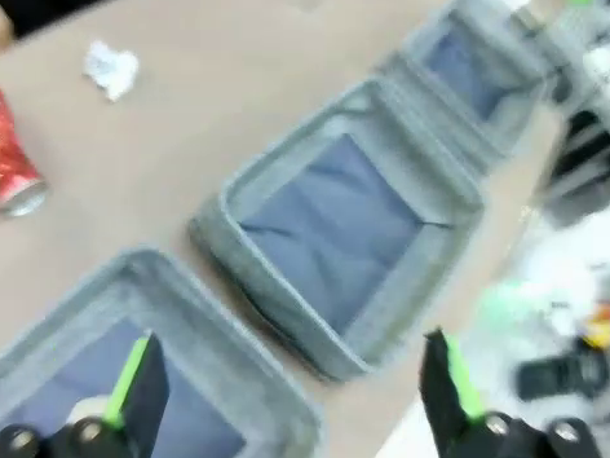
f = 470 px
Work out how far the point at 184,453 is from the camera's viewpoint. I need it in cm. 36.2
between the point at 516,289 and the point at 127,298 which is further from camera point at 516,289
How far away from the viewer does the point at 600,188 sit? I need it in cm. 250.3
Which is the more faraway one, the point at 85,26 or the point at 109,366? point at 85,26
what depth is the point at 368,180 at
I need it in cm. 56.1
